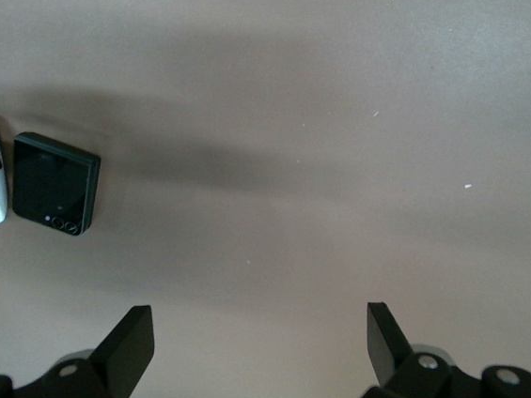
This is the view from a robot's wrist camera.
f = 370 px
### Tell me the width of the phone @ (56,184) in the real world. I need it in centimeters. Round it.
8 centimeters

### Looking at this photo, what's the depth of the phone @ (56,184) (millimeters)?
330 millimeters

